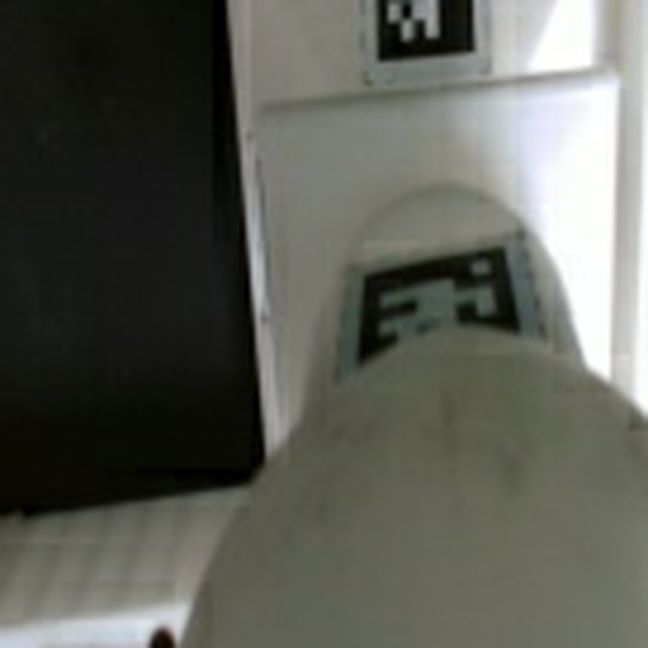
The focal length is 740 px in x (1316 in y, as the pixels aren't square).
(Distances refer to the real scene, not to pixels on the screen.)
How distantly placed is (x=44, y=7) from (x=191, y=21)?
0.107 ft

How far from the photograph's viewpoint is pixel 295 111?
118 millimetres

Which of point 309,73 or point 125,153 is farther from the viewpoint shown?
point 125,153

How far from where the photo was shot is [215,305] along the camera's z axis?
0.193 metres

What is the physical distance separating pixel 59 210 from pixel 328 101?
96 millimetres

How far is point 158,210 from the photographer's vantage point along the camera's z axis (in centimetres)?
18.8

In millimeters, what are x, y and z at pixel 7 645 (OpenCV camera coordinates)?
(-72, 41, 182)

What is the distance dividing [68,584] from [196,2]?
84mm

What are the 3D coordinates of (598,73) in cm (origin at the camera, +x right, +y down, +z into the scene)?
(4.3, -2.2, 11.5)

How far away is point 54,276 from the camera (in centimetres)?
19.3

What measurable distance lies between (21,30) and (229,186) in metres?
0.050

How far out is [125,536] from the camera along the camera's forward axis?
197mm

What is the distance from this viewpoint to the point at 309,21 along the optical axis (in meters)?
0.161

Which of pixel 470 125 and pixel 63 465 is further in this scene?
pixel 63 465

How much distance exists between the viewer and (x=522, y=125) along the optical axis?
115 millimetres

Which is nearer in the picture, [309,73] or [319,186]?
[319,186]

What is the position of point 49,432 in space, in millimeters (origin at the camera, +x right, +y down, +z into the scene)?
(-70, 16, 202)

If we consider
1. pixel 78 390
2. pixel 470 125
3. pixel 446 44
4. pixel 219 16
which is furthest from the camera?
pixel 78 390

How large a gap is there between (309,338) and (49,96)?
3.57 inches

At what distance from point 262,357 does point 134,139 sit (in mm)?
42

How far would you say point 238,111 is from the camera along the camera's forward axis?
0.175 m

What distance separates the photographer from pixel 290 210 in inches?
4.77

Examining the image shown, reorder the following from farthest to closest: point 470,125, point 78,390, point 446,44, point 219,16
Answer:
1. point 78,390
2. point 219,16
3. point 446,44
4. point 470,125
